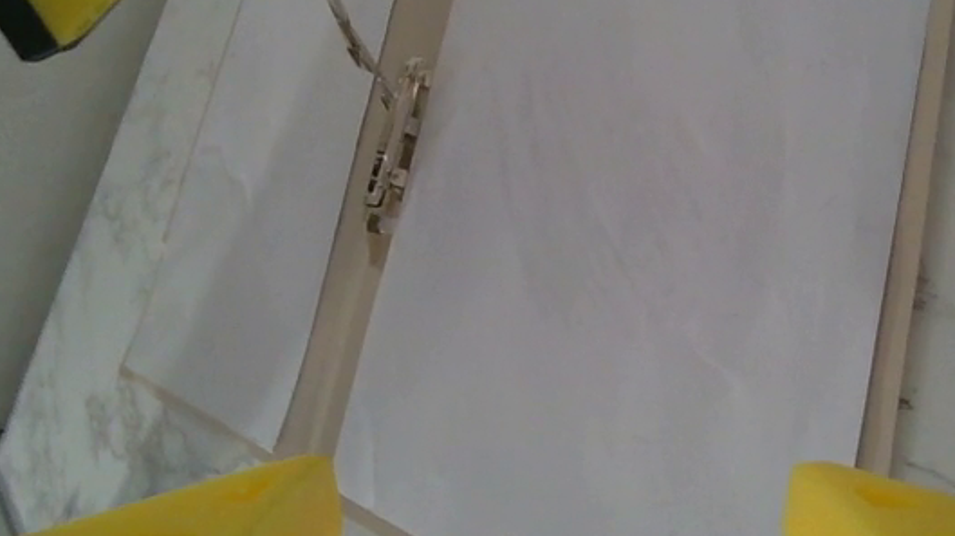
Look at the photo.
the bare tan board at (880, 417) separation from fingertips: 4.6 in
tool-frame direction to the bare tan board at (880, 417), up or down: Down
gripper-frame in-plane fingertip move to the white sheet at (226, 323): Left 7.7 in, down 6.0 in
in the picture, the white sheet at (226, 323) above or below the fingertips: Above
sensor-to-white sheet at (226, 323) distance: 16.1 in
